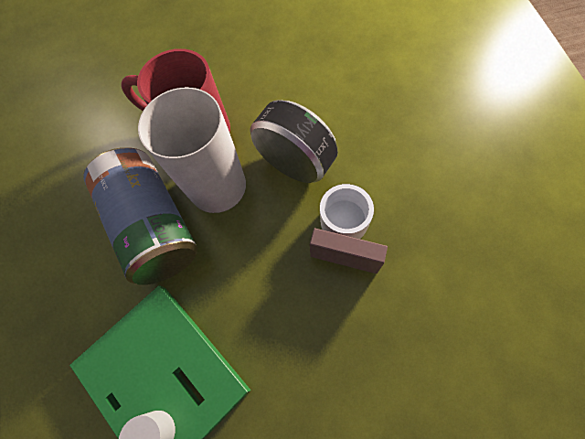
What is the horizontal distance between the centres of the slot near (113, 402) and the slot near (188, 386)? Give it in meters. 0.065 m
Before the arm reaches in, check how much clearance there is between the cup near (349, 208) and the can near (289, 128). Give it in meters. 0.014 m
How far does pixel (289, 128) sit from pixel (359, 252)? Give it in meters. 0.123 m
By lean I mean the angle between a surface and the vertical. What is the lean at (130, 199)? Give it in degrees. 80°
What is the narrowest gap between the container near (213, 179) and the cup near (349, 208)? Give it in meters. 0.084 m
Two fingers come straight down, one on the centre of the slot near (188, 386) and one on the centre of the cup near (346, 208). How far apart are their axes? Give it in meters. 0.207 m
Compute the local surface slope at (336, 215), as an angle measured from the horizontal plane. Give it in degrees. 0°
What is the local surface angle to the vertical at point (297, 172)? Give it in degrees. 0°
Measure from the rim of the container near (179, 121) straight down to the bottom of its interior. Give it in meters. 0.111 m
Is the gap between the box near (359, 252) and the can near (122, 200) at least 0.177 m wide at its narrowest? nope
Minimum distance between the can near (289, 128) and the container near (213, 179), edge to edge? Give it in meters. 0.020 m
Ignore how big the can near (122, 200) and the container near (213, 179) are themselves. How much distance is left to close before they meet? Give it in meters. 0.012 m
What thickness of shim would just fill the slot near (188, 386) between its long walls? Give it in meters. 0.008 m
